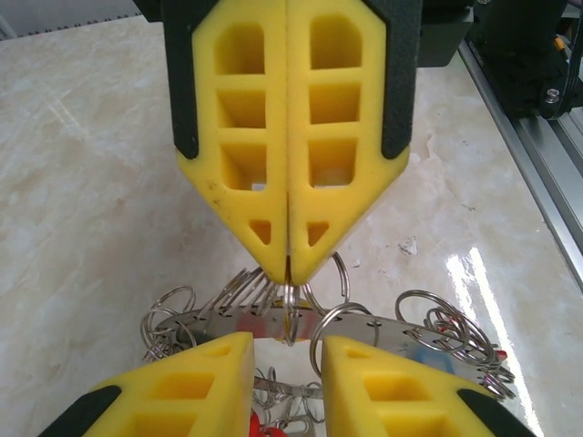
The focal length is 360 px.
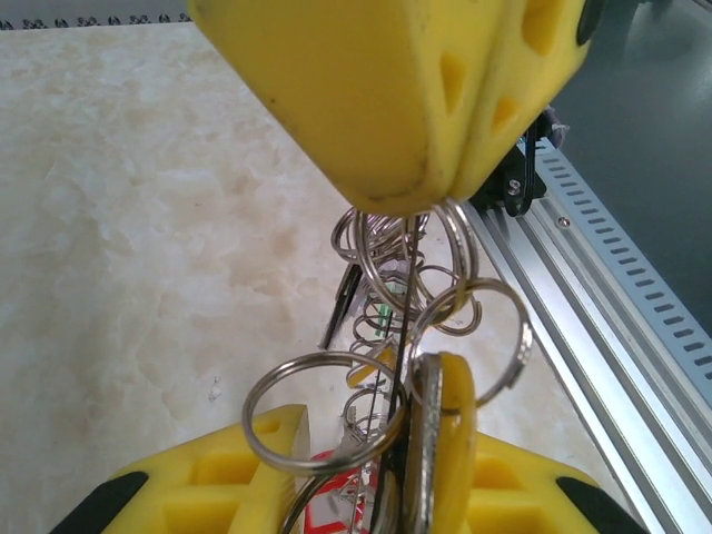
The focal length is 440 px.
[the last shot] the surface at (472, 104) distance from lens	2.1 inches
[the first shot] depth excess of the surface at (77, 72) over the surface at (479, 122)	6.7 inches
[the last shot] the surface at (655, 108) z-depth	19.0 inches
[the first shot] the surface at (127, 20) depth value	22.2 inches
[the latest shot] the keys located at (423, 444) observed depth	2.7 inches
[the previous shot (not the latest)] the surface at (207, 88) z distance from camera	3.0 inches
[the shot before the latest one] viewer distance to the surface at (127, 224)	13.0 inches
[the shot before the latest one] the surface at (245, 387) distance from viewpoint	3.1 inches
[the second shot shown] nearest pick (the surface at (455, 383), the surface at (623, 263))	The surface at (455, 383)
